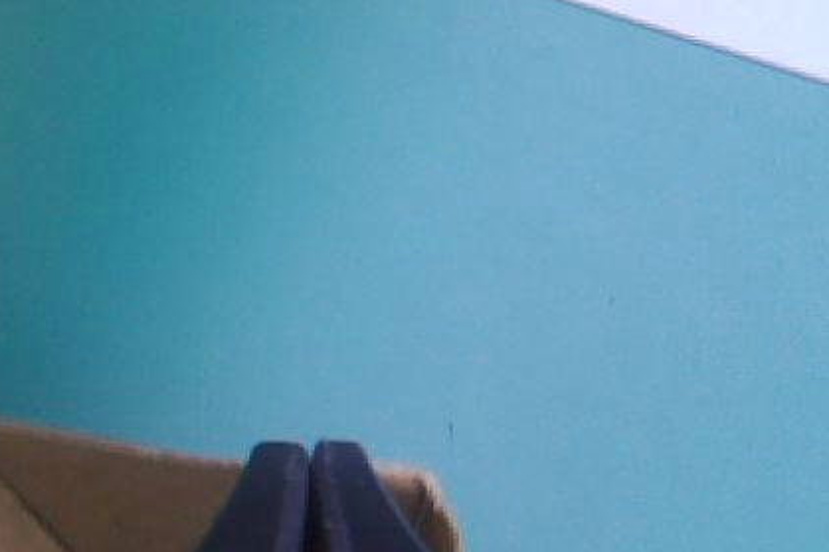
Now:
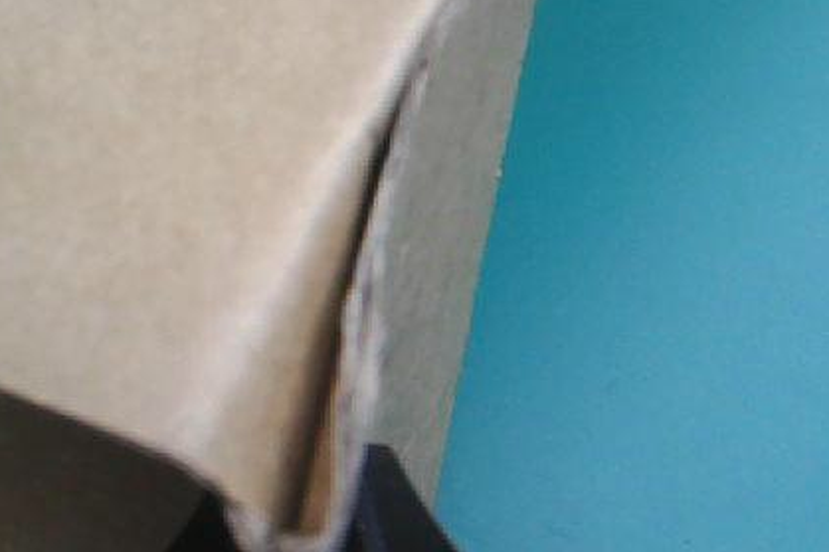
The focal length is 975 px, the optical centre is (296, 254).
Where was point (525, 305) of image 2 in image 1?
[74, 342]
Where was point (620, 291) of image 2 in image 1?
[139, 310]
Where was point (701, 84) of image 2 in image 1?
[170, 120]
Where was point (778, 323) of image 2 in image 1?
[247, 302]
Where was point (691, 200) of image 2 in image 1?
[177, 222]
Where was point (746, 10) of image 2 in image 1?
[195, 45]
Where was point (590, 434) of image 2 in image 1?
[136, 426]
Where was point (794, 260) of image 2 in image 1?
[251, 250]
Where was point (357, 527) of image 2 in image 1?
on the gripper
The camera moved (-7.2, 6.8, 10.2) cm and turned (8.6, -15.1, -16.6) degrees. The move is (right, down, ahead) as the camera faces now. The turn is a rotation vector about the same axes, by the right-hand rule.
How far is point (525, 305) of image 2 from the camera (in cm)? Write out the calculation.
In image 1: (74, 342)
Lens distortion: small
With the camera's turn undone = (74, 342) rotated by (-8.6, 15.1, 16.6) degrees = (293, 456)
Shift in x = 293 − 525 = -232 px
Pixels from centre = 293 − 296 = -3 px
Depth = (focal length × move right − pixels from centre × move ahead) ÷ shift = (975 × (-7.2) − (-3) × 10.2) ÷ (-232) = (-7020 − (-30.6)) ÷ (-232) = -6989.4 ÷ (-232) = 30.1 cm
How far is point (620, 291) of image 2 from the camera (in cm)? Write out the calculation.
In image 1: (139, 310)
Lens distortion: small
With the camera's turn undone = (139, 310) rotated by (-8.6, 15.1, 16.6) degrees = (363, 446)
Shift in x = 363 − 620 = -257 px
Pixels from centre = 363 − 296 = 67 px
Depth = (focal length × move right − pixels from centre × move ahead) ÷ shift = (975 × (-7.2) − 67 × 10.2) ÷ (-257) = (-7020 − 683.4) ÷ (-257) = -7703.4 ÷ (-257) = 30.0 cm
